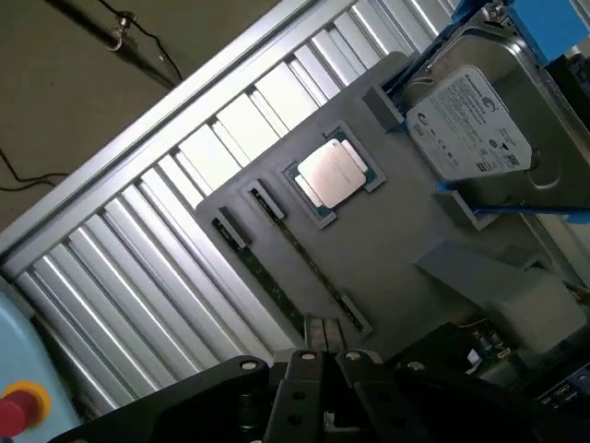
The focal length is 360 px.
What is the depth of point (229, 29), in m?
1.073
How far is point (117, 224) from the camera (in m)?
0.302
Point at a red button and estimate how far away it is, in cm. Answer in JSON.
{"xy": [17, 412], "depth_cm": 25.7}
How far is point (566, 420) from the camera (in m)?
0.078
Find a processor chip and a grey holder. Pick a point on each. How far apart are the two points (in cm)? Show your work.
Processor chip: at (329, 173), depth ≈ 27.2 cm
Grey holder: at (386, 239), depth ≈ 29.0 cm
Difference across the image ≈ 6.9 cm
Depth difference = 29.0 - 27.2 = 1.8 cm
Distance = sqrt(difference across the image^2 + depth difference^2) = sqrt(6.9^2 + 1.8^2) = 7.1 cm
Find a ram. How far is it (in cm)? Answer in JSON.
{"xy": [312, 264], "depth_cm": 29.2}
